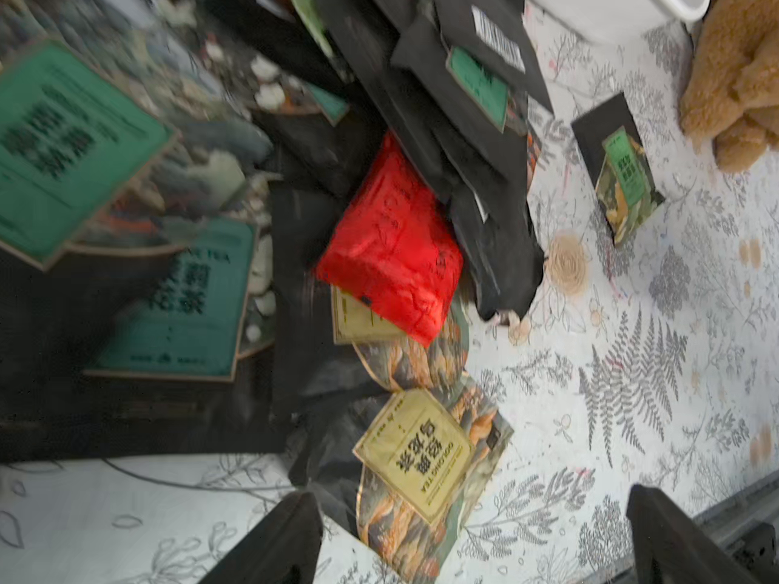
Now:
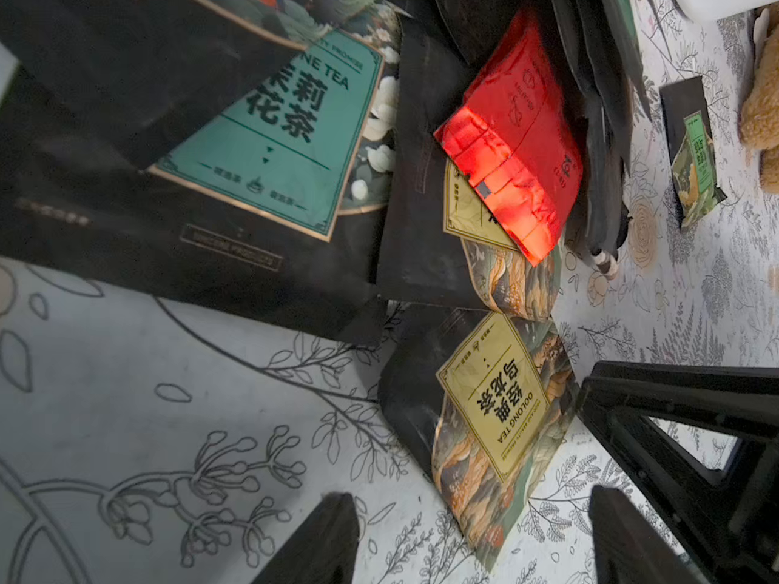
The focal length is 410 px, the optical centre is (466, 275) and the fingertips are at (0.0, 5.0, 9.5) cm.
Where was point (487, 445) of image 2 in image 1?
[411, 496]
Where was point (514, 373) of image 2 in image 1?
[431, 430]
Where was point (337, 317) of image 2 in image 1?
[250, 435]
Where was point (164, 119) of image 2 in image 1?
[83, 341]
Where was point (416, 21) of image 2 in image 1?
[285, 181]
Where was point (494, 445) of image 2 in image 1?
[418, 495]
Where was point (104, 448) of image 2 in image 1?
[81, 572]
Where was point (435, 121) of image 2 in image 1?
[313, 257]
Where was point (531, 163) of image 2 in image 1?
[403, 270]
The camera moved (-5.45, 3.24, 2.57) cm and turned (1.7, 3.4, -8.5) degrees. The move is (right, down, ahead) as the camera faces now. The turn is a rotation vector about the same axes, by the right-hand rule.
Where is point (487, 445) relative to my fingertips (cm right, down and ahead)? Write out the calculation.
In image 1: (411, 496)
Lens distortion: small
Without the rotation = (411, 496) rotated by (-1.7, -3.4, 8.5) degrees = (351, 502)
Shift in x = 351 - 487 = -136 px
Pixels from centre = 351 - 466 = -115 px
Depth = (focal length * move right - pixels from centre * move ahead) / shift = (410 * (-5.45) - (-115) * 2.57) / (-136) = (-2234.5 - (-295.55)) / (-136) = -1938.95 / (-136) = 14.3 cm
Right of the camera: about 0.7 cm
Down from the camera: about 5.5 cm
Offset = (right, down, depth) - fingertips = (0.7, 5.5, 14.3) - (0.0, 5.0, 9.5) = (0.7, 0.5, 4.8) cm
If I closed now, would that point be between the fingertips? no
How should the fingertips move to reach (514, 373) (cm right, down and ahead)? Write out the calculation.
In image 1: (431, 430)
Lens distortion: small
Without the rotation = (431, 430) rotated by (-1.7, -3.4, 8.5) degrees = (382, 437)
Shift in x = 382 - 514 = -132 px
Pixels from centre = 382 - 466 = -84 px
Depth = (focal length * move right - pixels from centre * move ahead) / shift = (410 * (-5.45) - (-84) * 2.57) / (-132) = (-2234.5 - (-215.88)) / (-132) = -2018.62 / (-132) = 15.3 cm
Right of the camera: about 1.8 cm
Down from the camera: about 3.4 cm
Offset = (right, down, depth) - fingertips = (1.8, 3.4, 15.3) - (0.0, 5.0, 9.5) = (1.8, -1.6, 5.8) cm
If I closed now, would that point be between the fingertips? no
